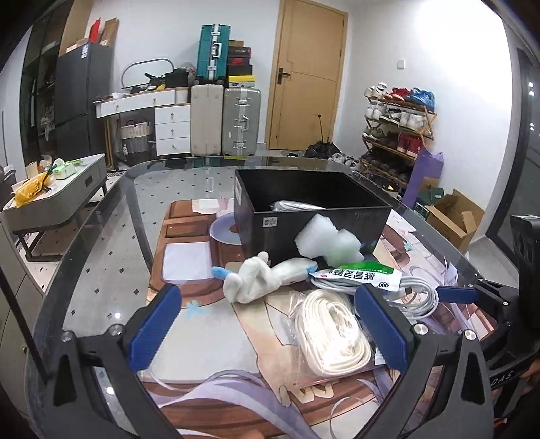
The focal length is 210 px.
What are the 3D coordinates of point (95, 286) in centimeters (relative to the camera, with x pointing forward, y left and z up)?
(16.9, 20.1, -7.2)

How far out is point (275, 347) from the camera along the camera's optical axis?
0.149m

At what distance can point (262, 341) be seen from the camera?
153 millimetres

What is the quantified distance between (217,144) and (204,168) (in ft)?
4.845

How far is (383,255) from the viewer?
0.868 ft

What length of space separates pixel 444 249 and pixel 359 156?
221.8cm

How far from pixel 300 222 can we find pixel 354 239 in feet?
0.225

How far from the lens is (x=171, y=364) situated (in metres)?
0.121

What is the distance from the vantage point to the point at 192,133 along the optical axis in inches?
68.25

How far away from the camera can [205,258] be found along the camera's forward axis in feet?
0.751

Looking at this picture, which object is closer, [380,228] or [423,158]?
[380,228]

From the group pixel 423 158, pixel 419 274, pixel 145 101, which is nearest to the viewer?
pixel 419 274

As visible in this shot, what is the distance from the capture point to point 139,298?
0.555ft

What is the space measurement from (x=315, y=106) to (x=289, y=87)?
42.7 centimetres

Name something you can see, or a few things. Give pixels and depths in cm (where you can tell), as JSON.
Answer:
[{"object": "white plush toy", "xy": [260, 278], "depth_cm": 17.2}, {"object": "coiled white cable", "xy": [416, 295]}, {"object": "shoe rack", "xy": [395, 135], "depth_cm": 146.8}, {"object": "grey side table", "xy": [50, 199]}, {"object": "printed mat", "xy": [209, 341], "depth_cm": 14.6}, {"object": "black box", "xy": [314, 206]}]

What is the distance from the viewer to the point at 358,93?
2.002 m

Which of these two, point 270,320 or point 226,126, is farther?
point 226,126

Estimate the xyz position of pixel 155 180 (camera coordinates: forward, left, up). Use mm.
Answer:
(450, 282, 109)
